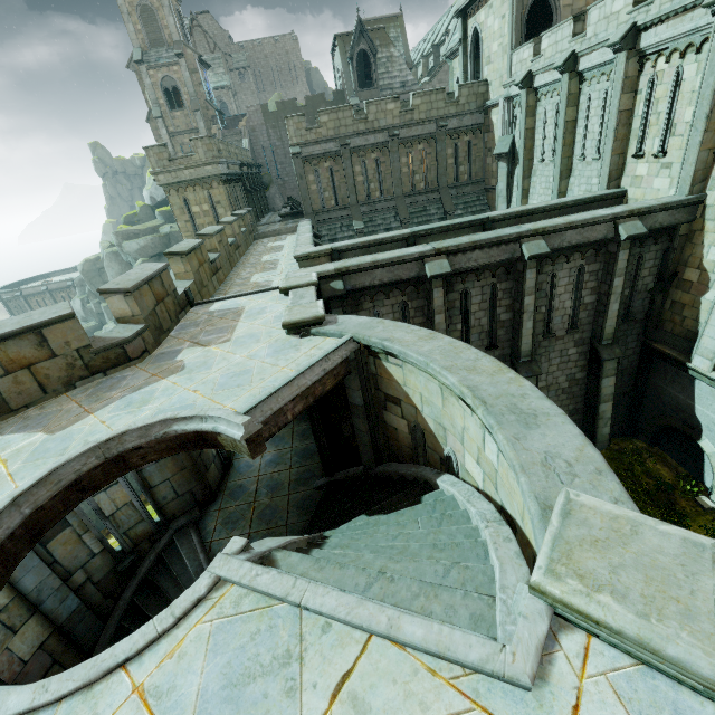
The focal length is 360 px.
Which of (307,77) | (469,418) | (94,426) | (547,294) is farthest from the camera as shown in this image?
(307,77)

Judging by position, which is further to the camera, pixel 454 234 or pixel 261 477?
pixel 454 234

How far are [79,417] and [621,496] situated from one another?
7.61 meters

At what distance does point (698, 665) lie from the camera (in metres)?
1.89

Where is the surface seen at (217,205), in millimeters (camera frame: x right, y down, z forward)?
(-9094, -9891, 23188)

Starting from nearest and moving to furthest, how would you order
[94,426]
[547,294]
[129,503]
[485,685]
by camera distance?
[485,685]
[94,426]
[129,503]
[547,294]

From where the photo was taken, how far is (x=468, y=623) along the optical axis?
269 cm

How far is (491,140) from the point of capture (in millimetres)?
23719

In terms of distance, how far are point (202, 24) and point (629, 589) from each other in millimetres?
93903

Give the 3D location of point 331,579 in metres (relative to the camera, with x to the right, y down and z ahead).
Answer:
(-0.23, 1.95, 3.14)

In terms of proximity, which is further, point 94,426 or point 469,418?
point 94,426

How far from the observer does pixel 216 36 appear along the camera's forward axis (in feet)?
218

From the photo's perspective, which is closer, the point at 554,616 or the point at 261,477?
the point at 554,616

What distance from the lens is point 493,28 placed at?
68.6 ft

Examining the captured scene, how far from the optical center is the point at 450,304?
12609mm

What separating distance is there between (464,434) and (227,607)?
3.78 m

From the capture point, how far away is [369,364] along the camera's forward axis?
716 cm

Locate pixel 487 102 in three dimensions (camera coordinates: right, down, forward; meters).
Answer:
(8.20, -16.09, 22.53)

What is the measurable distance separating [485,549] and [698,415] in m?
14.3

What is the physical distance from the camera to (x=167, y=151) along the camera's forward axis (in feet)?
70.4

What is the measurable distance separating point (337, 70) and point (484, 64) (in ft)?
83.5

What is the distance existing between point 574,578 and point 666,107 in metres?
16.9

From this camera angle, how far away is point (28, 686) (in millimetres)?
2611
